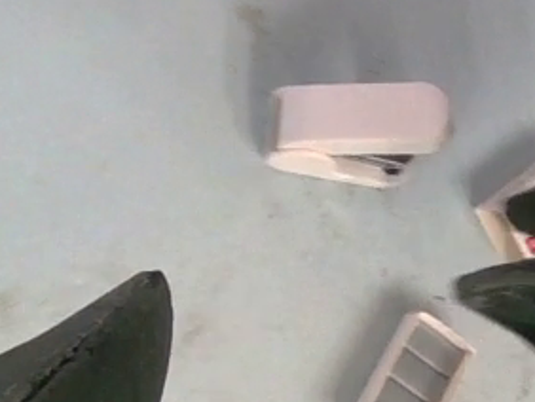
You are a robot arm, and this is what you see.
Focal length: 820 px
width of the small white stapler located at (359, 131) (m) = 0.06
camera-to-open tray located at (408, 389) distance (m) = 0.32
